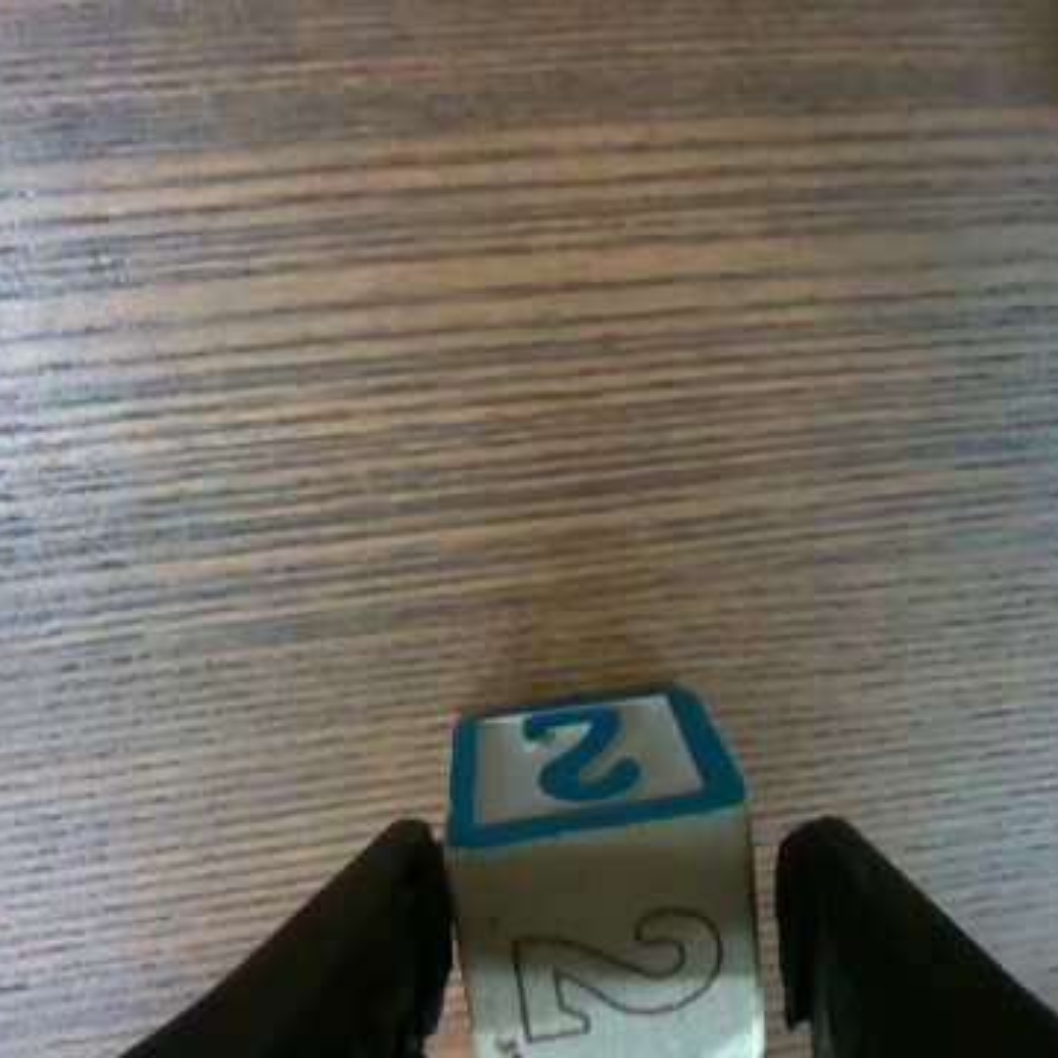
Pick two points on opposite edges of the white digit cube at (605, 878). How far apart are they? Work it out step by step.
Real size ≈ 2.8 cm
Edges: (452, 889), (751, 869)
Size in pixels = √((751 − 452)² + (889 − 869)²) = 300 px
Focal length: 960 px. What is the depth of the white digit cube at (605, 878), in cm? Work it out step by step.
Depth = focal length × real size ÷ size in pixels = 960 × 2.8 ÷ 300 = 9.0 cm
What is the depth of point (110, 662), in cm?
11.0
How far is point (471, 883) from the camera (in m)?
0.088
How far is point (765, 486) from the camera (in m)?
0.115
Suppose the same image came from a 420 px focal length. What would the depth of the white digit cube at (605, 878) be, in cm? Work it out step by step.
Depth = focal length × real size ÷ size in pixels = 420 × 2.8 ÷ 300 = 3.9 cm
